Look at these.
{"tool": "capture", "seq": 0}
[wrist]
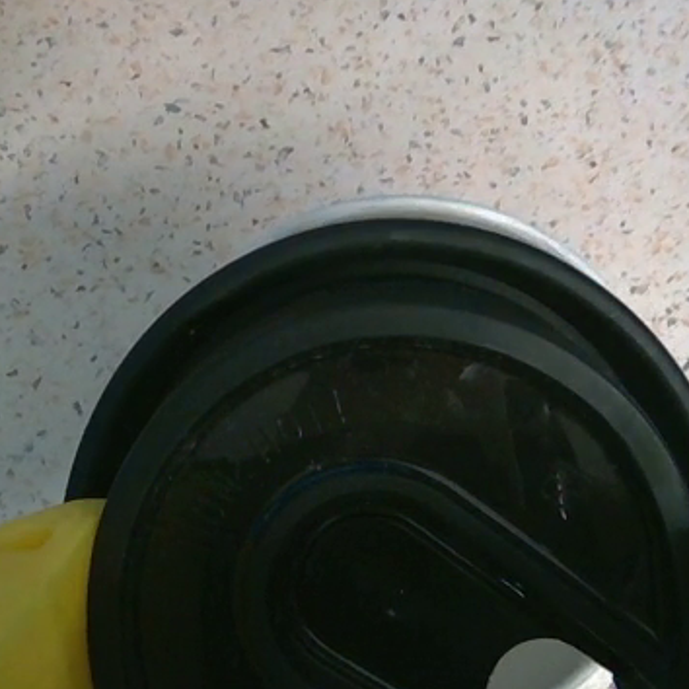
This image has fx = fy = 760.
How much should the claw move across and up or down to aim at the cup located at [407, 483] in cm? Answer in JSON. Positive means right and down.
{"right_cm": 0.1, "down_cm": -1.6}
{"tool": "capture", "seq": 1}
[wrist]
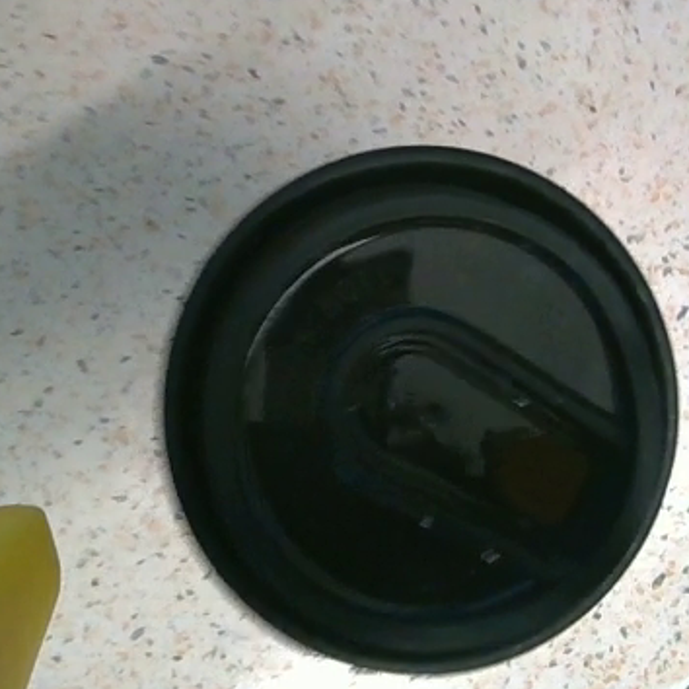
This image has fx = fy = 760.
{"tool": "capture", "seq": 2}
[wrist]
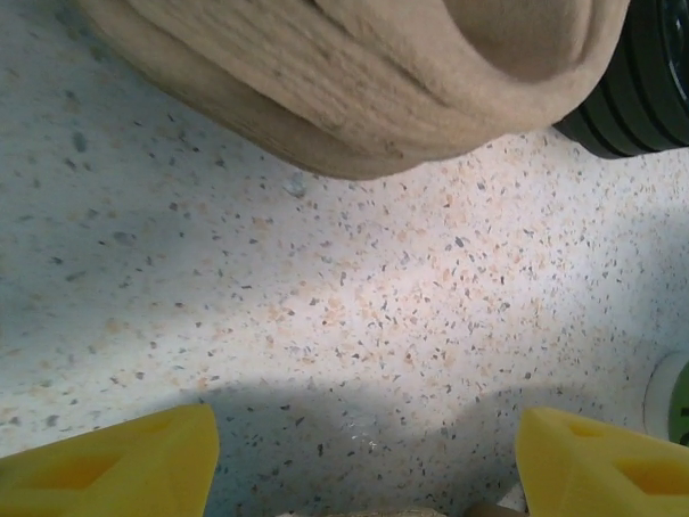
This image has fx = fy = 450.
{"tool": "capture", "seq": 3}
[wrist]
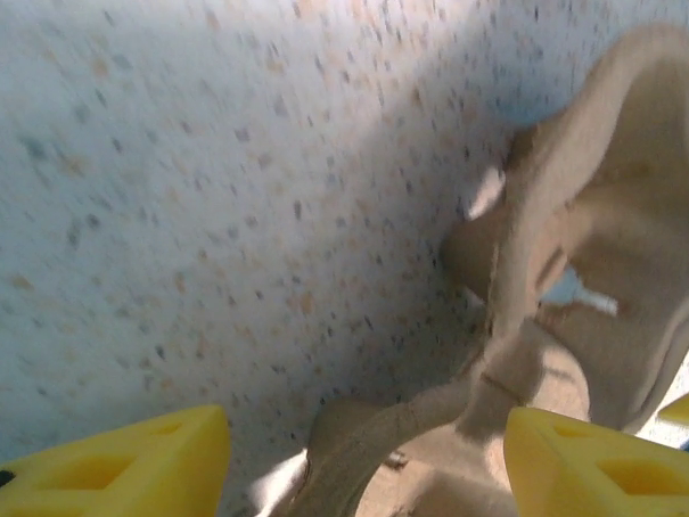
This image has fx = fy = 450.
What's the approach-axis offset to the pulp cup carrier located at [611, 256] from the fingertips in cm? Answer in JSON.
{"value_cm": 8.2}
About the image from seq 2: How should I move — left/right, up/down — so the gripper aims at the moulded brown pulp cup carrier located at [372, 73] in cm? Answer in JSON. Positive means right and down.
{"right_cm": 0.0, "down_cm": -6.8}
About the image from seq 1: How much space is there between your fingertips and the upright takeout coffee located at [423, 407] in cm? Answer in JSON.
{"value_cm": 2.7}
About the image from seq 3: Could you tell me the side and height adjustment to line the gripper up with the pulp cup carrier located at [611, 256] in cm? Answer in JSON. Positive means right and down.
{"right_cm": 9.1, "down_cm": -0.2}
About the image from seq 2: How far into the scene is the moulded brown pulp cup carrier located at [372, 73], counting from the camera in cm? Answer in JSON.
{"value_cm": 6.5}
